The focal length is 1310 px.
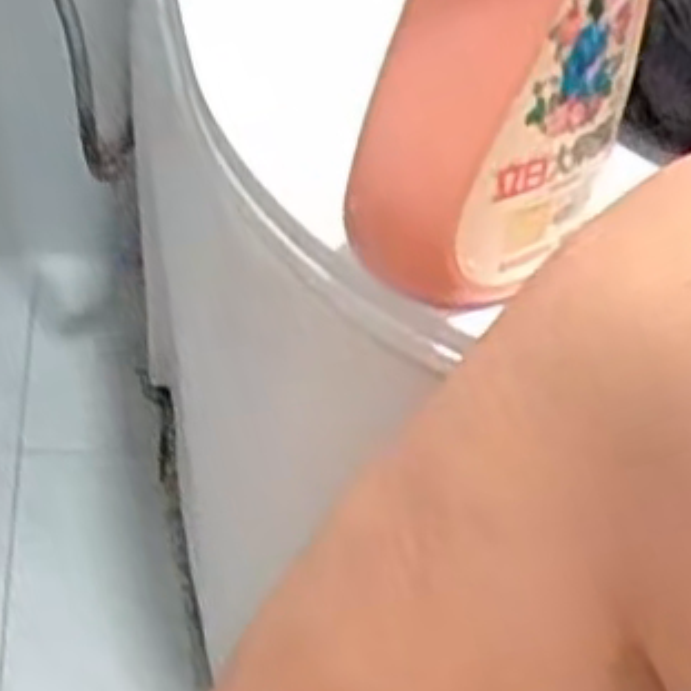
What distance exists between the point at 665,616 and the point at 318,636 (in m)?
0.13

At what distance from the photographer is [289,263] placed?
21.42 inches

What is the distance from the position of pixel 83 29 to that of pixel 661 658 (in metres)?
0.74

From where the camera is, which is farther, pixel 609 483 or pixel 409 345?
pixel 409 345

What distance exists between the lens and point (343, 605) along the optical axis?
0.44 m

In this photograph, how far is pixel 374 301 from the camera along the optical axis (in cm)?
51.4

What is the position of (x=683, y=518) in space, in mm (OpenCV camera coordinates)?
(89, 46, 352)

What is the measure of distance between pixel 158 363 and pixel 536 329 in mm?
770

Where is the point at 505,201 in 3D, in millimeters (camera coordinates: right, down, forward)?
(56, -50, 474)

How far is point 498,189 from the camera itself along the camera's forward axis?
47.0cm

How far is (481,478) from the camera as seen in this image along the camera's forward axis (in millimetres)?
392

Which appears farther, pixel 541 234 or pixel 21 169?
pixel 21 169

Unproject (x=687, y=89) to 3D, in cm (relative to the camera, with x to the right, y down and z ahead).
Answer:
(14.4, -10.7, 57.9)

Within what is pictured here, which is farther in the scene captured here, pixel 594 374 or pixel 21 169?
pixel 21 169

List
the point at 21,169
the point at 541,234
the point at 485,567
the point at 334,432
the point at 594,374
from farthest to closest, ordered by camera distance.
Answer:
the point at 21,169
the point at 334,432
the point at 541,234
the point at 485,567
the point at 594,374

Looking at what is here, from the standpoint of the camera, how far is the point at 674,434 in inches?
13.61

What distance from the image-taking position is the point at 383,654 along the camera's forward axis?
42.8cm

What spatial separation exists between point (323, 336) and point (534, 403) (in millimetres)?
186

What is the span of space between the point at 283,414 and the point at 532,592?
0.786 ft

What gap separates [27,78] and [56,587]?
21.99 inches

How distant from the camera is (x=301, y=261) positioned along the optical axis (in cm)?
53.6

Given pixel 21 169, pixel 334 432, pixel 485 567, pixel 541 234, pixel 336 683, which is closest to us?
pixel 485 567

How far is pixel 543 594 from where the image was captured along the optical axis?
388 mm
